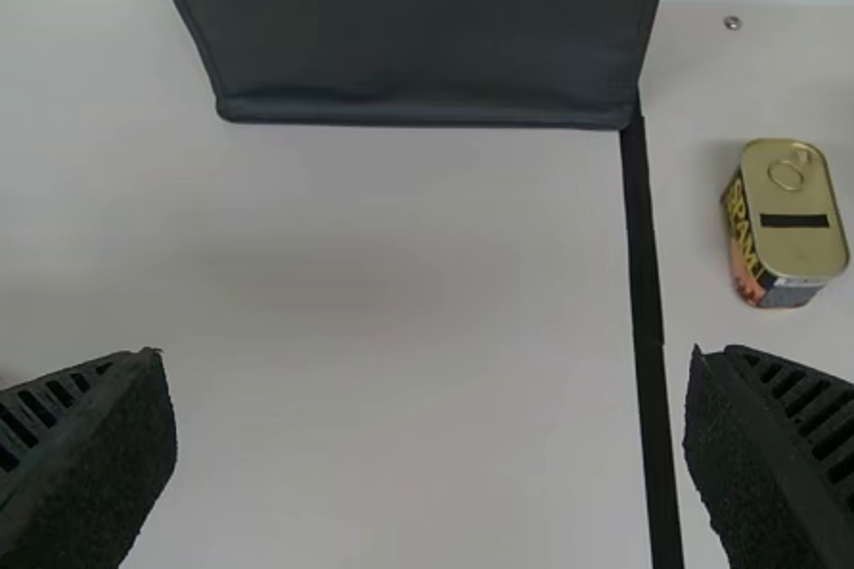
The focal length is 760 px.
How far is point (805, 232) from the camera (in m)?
0.457
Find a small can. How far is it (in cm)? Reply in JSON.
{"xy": [782, 217], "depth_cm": 46.1}
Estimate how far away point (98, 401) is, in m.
0.096
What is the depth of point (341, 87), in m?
0.516
